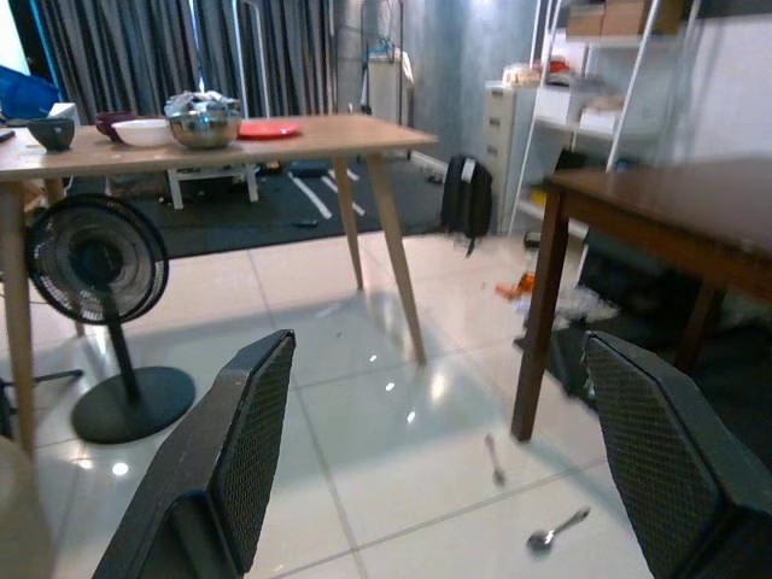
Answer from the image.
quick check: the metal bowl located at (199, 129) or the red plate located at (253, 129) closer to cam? The metal bowl, by the look of it.
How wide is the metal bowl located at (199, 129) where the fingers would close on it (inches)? 3.0 inches, roughly.
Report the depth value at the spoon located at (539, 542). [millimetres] Approximately 962 millimetres.
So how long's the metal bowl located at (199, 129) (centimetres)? About 14.1 centimetres, I think.
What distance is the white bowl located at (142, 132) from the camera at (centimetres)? The camera is 107.3 centimetres from the white bowl located at (142, 132).
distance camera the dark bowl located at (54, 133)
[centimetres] Close to 102.6 centimetres.
